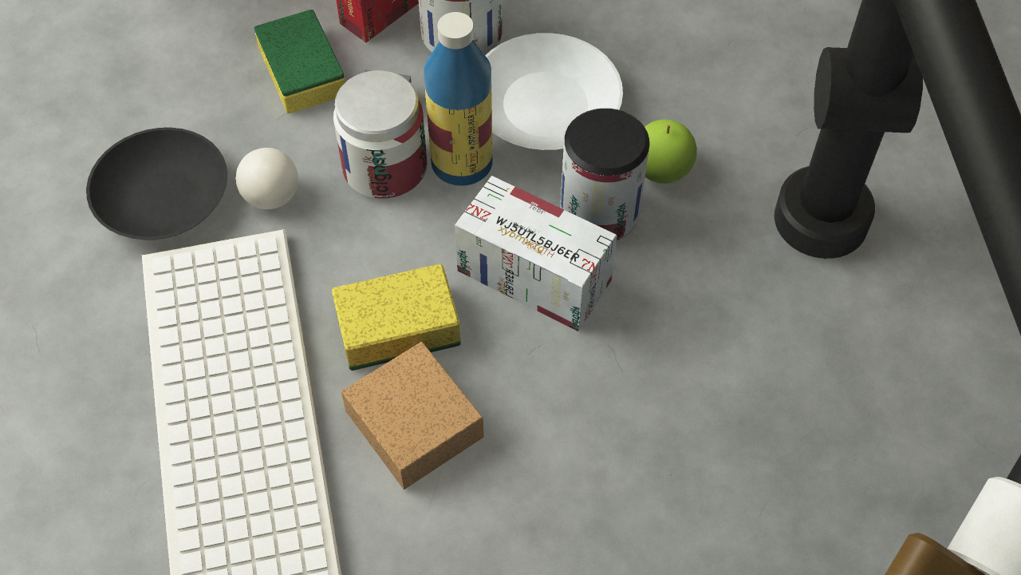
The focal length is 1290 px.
**Question:** Tell me the distance between the camera and the spot at pixel (962,119). Answer in a sentence.
**Answer:** The estimated depth of the spot at pixel (962,119) from the camera is 87.8 centimeters.

**Question:** What's the z-distance of the plate located at (548,87) from the camera? Answer in a sentence.
**Answer:** Measured from the camera, the plate located at (548,87) is 128.5 centimeters away.

**Question:** The jar located at (380,134) — depth? Answer in a sentence.
**Answer:** The depth of the jar located at (380,134) is 113.6 centimeters.

